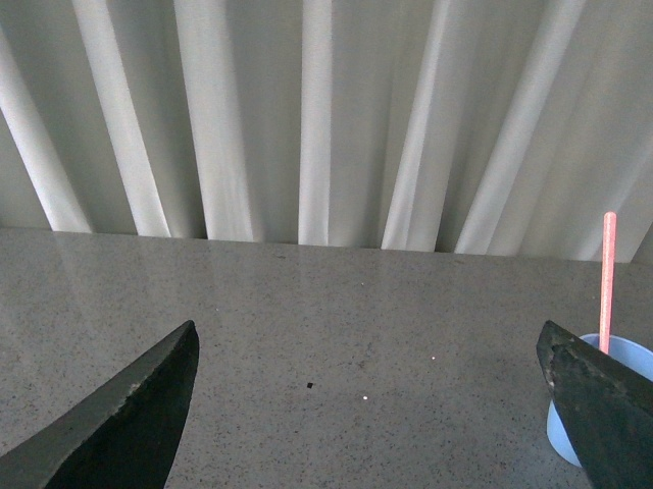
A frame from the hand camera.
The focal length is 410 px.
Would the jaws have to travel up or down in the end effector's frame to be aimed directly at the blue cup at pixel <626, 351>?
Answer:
down
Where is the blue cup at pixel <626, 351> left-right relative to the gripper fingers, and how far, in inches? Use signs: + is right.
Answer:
9.8
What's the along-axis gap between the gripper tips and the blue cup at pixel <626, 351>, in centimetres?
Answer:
17.7
